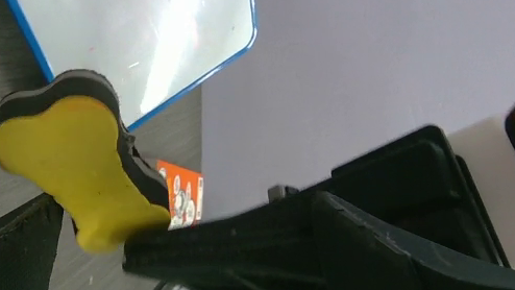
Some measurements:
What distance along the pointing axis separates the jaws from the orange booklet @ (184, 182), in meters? Approx. 0.254 m.
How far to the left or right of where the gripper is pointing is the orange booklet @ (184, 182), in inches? Left by 0.8 in.
